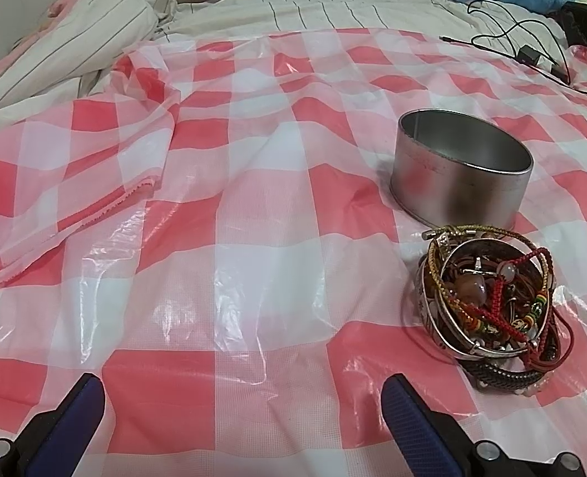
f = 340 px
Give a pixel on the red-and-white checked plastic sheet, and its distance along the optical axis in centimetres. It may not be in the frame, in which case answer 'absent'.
<255, 275>, 16.7 cm
